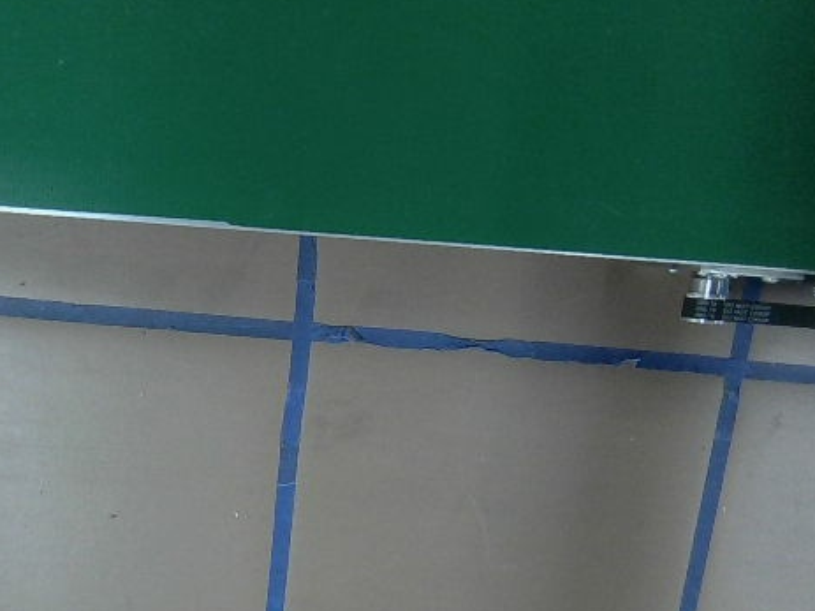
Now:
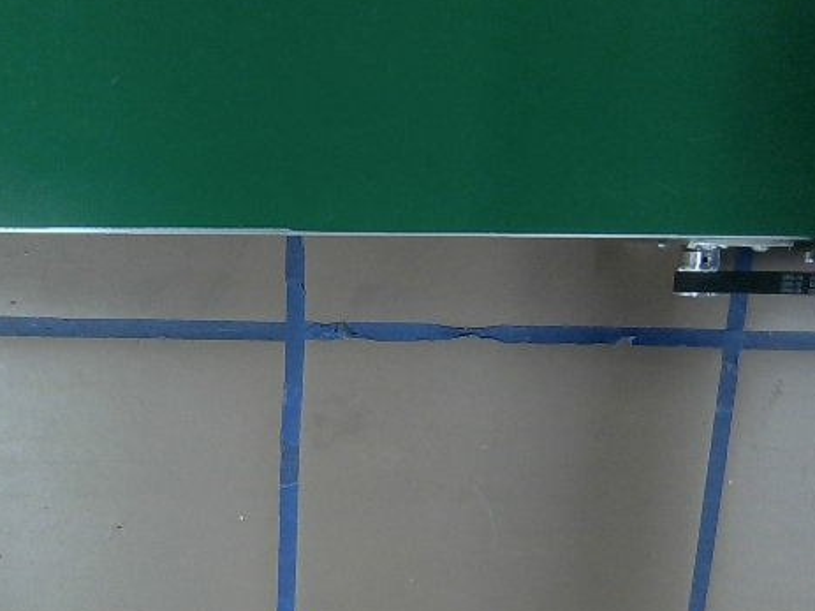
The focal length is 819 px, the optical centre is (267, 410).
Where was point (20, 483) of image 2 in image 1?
[17, 465]
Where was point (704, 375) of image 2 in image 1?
[706, 402]
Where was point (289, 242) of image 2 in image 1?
[303, 242]
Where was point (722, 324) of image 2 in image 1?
[727, 353]
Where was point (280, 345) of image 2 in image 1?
[287, 345]
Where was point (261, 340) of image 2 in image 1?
[268, 338]
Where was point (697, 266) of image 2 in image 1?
[707, 294]
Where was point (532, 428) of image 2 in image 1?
[532, 443]
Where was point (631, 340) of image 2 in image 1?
[635, 363]
